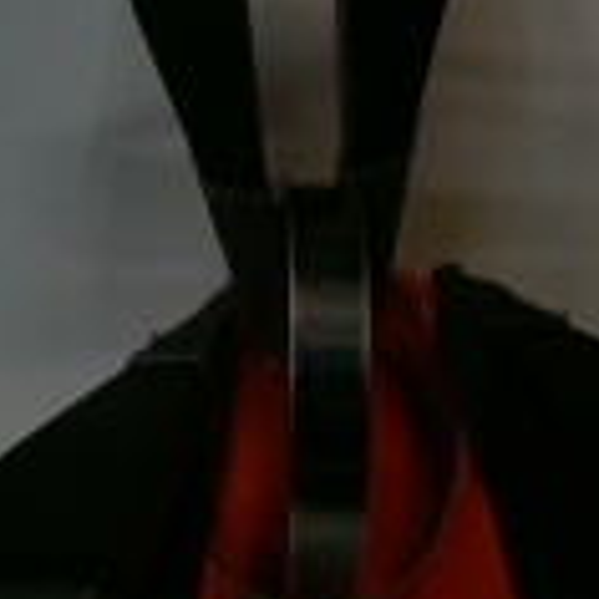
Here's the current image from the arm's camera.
Input: If I'm looking through this camera, how far away is the spot at pixel x=180, y=545? Measure in centimetres. Digits only.
Output: 11.4
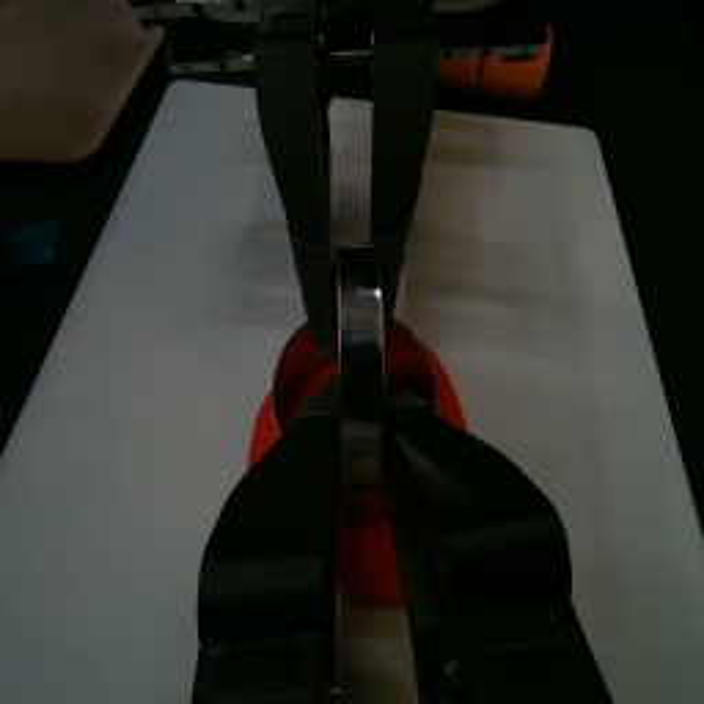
Input: If I'm looking through this camera, how far away is the spot at pixel x=477, y=669? Measure in centimetres. Digits only.
Output: 6.6
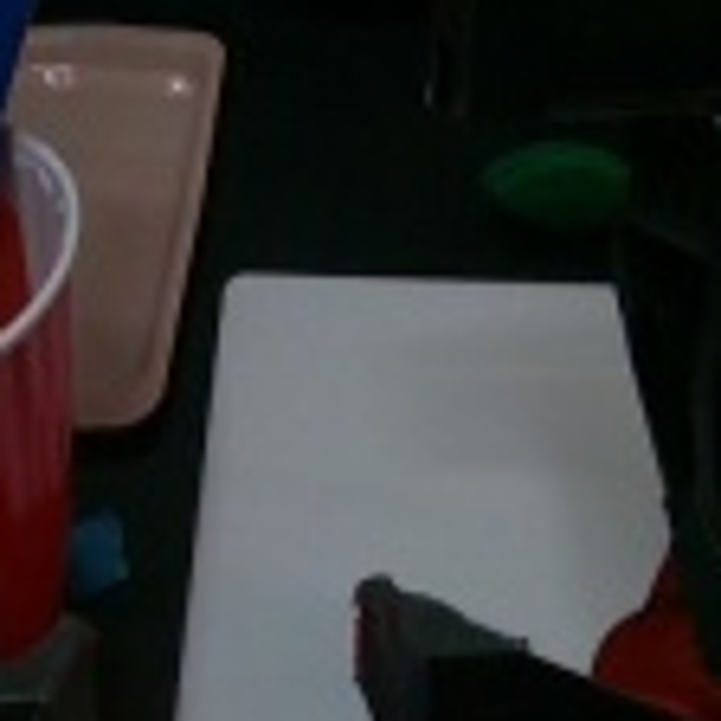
Input: If I'm looking through this camera, how far away is the spot at pixel x=492, y=325? Measure in centimetres. Digits only.
Output: 38.5
